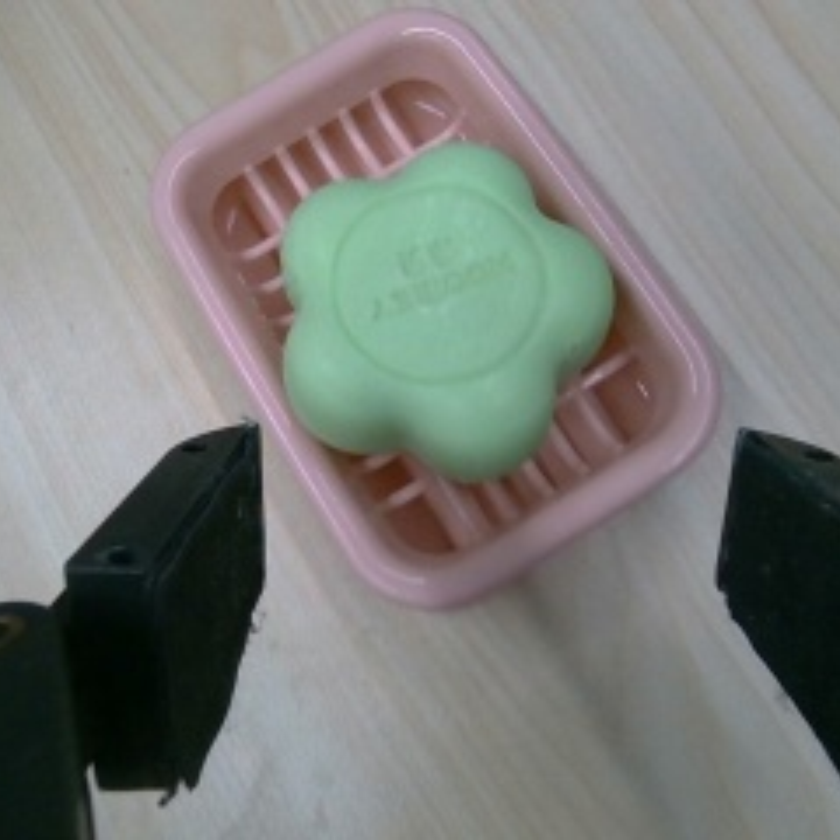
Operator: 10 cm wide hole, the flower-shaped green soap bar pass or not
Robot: Yes
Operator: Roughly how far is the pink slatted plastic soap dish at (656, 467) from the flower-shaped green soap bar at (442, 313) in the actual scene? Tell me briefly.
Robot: Around 5.1 cm.
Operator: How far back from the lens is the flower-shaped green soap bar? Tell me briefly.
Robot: 13.3 cm, roughly.
